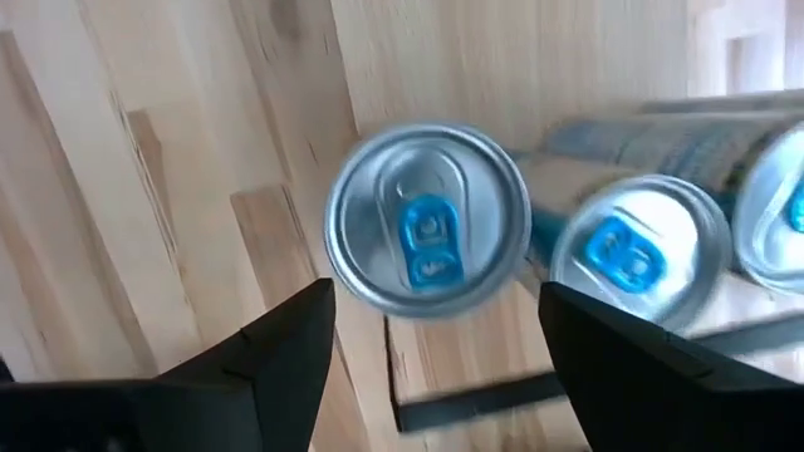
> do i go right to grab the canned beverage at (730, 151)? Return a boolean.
True
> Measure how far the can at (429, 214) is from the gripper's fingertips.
0.024 m, roughly.
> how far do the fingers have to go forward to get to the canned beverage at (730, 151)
Estimated 0.023 m.
